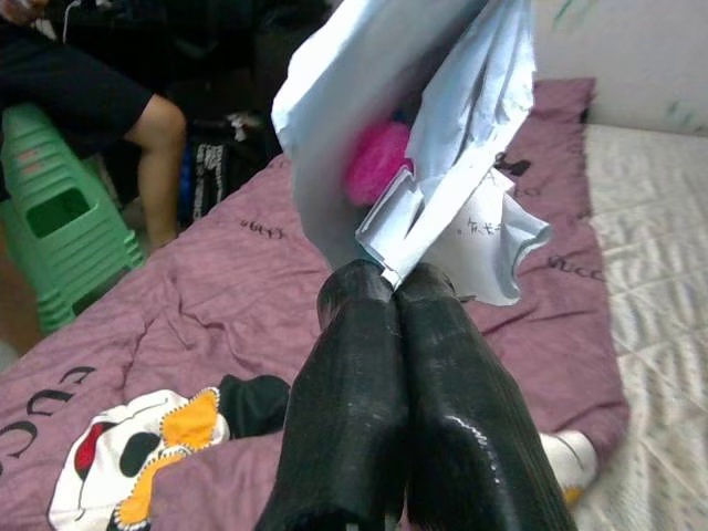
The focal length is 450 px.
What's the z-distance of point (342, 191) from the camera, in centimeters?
Roughly 10.3 cm from the viewpoint.
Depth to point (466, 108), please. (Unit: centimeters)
That's 9.6 cm.
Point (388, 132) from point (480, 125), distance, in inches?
Looks like 0.8 in.
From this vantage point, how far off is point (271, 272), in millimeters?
Roughly 714 mm.
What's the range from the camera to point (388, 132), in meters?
Maybe 0.100 m.
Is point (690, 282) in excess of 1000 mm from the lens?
Nope.
